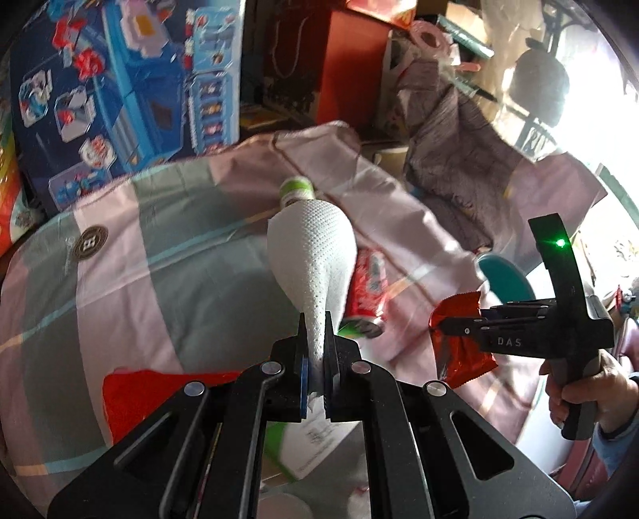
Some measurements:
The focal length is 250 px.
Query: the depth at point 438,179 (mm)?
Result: About 566 mm.
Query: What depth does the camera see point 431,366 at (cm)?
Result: About 24.1 cm.
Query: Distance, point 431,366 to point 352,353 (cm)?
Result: About 21.2 cm.
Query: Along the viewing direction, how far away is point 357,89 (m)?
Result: About 0.547 m.
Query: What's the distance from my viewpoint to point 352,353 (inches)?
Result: About 3.6 in.
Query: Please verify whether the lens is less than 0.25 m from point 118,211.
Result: No.
